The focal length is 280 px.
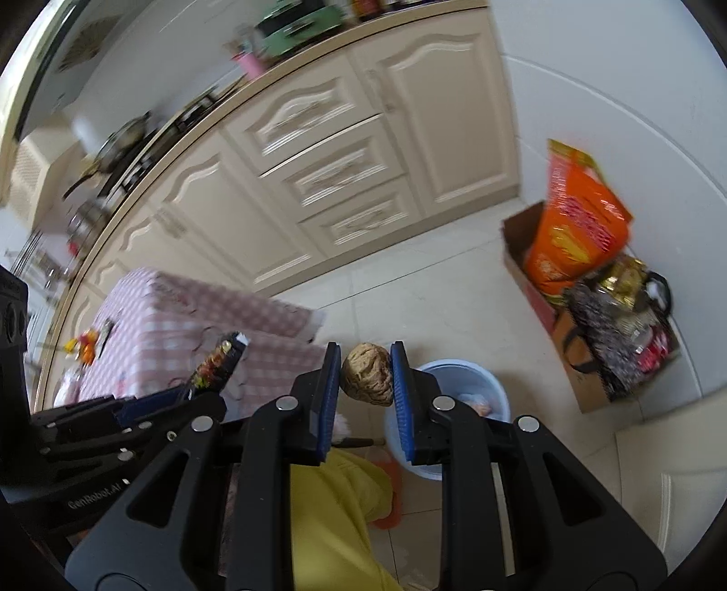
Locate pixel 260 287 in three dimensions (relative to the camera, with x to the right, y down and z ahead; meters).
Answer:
(-0.467, 0.036, 1.189)

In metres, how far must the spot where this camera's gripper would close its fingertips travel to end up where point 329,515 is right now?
0.32

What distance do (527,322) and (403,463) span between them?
55.1 centimetres

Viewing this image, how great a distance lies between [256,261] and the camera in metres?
1.05

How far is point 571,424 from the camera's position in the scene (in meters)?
0.52

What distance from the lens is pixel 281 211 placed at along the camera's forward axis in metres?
0.89

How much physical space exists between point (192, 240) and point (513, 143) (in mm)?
1205

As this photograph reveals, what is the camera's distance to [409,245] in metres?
1.08

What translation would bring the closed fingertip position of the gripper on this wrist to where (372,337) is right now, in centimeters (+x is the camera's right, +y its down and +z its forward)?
(2.1, 15.8, 80.7)

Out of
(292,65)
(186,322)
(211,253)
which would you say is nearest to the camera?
(186,322)

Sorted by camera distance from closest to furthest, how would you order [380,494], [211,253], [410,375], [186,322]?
1. [410,375]
2. [186,322]
3. [380,494]
4. [211,253]

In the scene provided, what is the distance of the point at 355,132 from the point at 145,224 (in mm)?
832

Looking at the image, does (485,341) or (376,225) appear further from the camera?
(376,225)

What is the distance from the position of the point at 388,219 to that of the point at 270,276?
544 mm

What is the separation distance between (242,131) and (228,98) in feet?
0.36

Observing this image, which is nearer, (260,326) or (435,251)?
(260,326)

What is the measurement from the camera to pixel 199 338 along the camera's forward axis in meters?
0.27

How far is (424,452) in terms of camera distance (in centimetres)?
6.3

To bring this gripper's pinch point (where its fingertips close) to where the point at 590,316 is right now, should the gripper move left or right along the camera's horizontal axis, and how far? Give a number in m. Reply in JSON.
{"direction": "right", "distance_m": 0.435}

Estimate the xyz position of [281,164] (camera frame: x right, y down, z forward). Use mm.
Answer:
(-250, -342, 758)

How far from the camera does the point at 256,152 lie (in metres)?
0.71

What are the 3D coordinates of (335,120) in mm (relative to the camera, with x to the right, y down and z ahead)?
(-84, -436, 681)

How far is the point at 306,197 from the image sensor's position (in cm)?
86.9

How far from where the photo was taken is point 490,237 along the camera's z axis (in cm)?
94.7

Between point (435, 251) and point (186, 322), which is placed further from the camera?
point (435, 251)

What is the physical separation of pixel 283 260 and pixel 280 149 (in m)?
0.47

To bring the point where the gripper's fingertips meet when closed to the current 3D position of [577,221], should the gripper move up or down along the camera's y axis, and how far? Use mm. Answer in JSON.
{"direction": "up", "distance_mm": 174}
